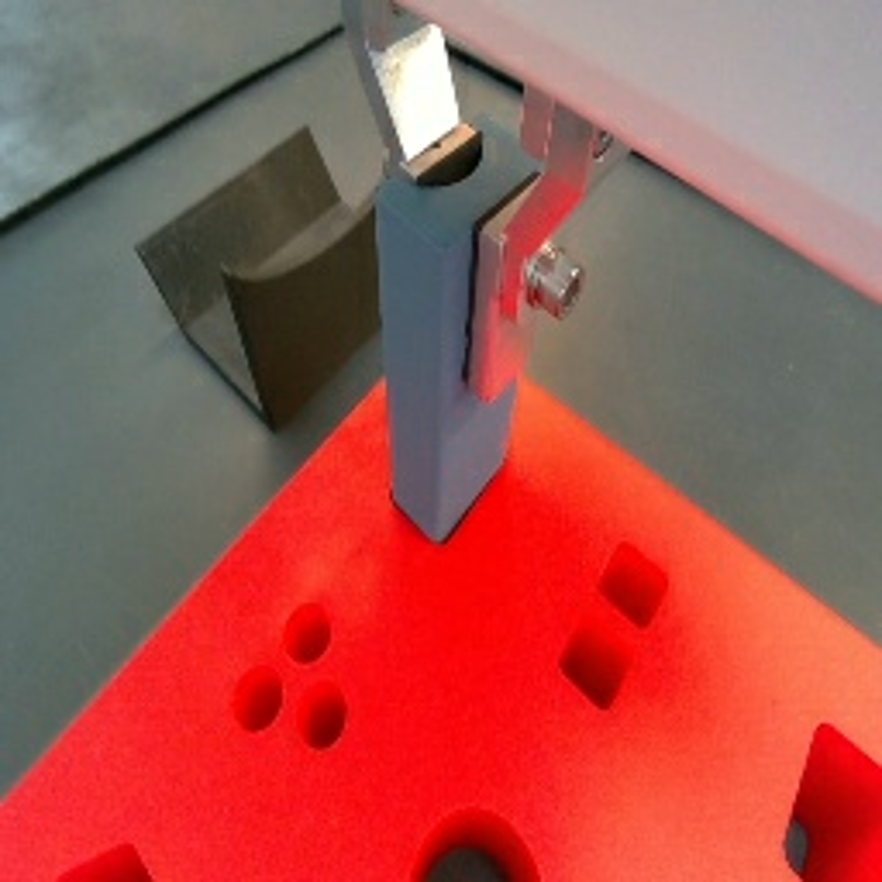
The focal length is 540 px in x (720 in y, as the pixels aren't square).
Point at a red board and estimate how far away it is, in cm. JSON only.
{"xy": [594, 677], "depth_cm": 18.2}
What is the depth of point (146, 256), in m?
0.282
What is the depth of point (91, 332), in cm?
30.4
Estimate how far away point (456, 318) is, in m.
0.127
